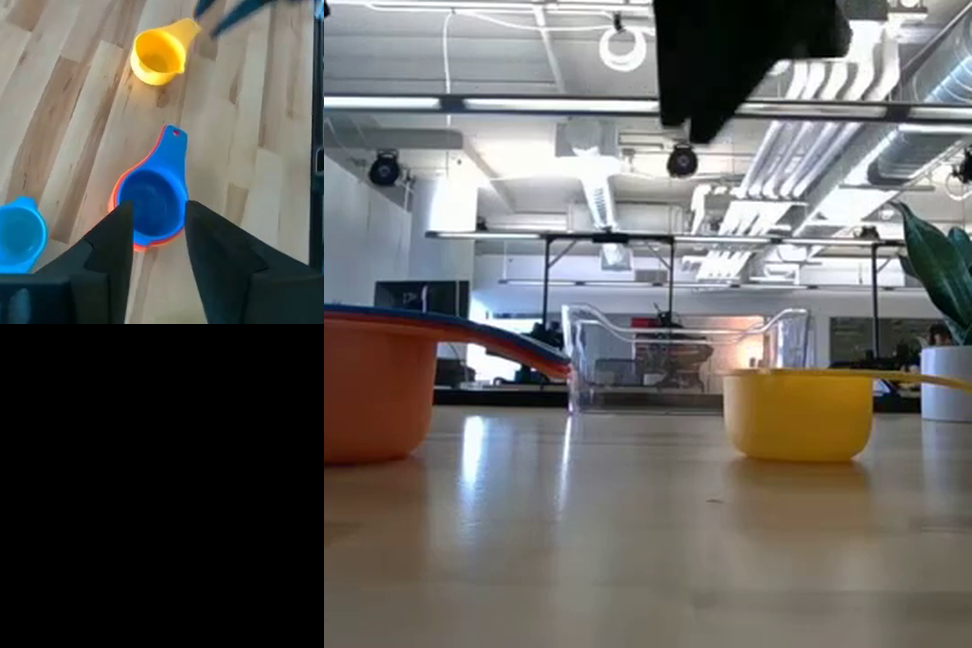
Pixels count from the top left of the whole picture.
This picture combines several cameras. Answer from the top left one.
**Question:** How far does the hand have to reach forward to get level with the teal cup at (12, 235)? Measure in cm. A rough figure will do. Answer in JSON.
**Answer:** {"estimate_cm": 16}

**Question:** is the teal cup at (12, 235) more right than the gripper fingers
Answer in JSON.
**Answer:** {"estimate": false}

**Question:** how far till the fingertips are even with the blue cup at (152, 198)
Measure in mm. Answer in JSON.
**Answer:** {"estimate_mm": 193}

